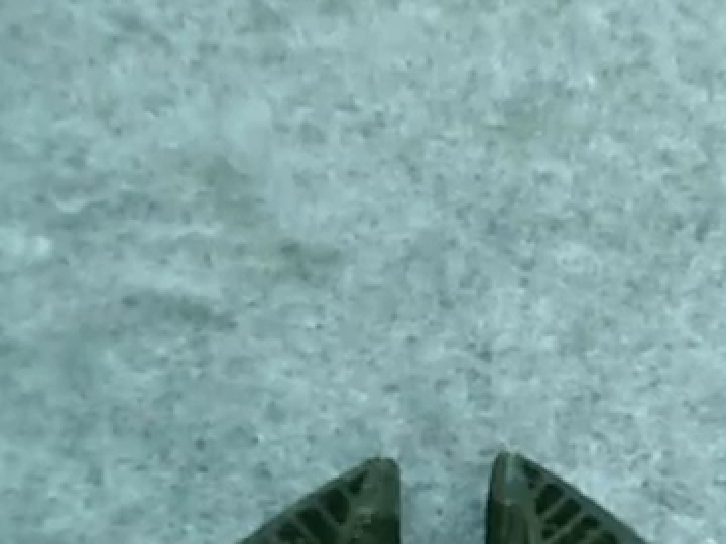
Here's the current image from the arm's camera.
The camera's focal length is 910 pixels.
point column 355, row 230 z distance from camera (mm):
169
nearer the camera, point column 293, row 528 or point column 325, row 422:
point column 293, row 528
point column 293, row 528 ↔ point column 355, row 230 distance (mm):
68
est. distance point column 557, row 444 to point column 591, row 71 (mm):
73
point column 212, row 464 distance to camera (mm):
159
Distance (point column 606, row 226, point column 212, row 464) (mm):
85
